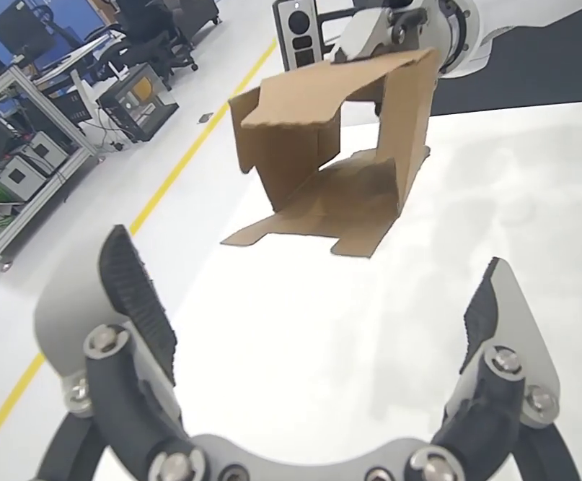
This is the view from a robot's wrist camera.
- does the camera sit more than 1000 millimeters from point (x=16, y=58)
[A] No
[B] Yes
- [B]
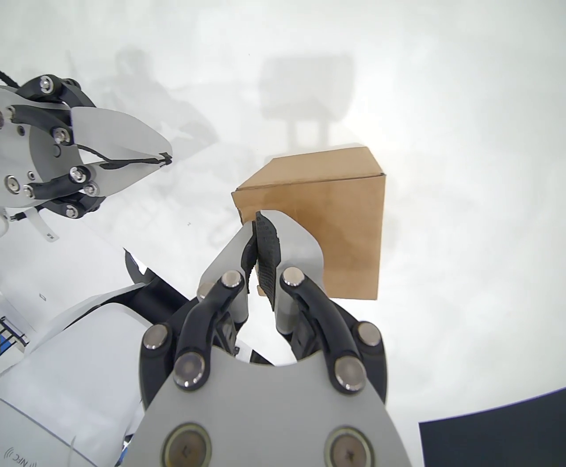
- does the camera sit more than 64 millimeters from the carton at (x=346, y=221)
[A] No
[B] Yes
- [B]
